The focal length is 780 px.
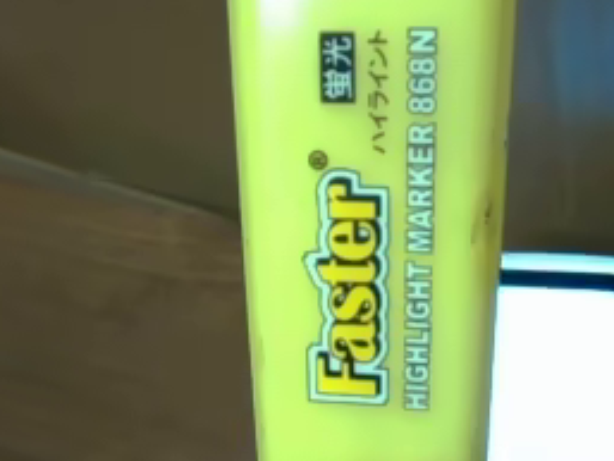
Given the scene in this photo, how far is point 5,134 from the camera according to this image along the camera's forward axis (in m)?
0.61

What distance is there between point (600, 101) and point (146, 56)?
243 millimetres

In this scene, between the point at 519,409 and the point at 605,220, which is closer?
the point at 519,409

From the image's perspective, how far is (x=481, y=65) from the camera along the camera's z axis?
66 mm

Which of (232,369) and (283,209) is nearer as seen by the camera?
(283,209)

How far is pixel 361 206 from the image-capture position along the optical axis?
0.230 feet

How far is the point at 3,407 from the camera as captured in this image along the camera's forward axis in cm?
45.8

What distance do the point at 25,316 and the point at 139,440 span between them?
0.13 metres

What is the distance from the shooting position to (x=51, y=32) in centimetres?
45.6

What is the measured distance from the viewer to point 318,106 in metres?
0.07

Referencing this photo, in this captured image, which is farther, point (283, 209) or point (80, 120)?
point (80, 120)

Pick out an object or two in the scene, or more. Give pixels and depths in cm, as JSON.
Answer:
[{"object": "yellow highlighter marker", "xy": [373, 232], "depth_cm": 7.0}, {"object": "white barcode scanner", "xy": [579, 412], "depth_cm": 27.2}]

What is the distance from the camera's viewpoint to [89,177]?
593 millimetres

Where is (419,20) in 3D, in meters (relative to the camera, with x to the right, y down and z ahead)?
(0.010, -0.017, 0.066)

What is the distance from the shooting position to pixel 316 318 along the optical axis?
7.3cm

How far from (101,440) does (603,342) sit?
270 millimetres

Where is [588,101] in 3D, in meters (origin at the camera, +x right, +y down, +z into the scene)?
(0.107, -0.049, 0.288)
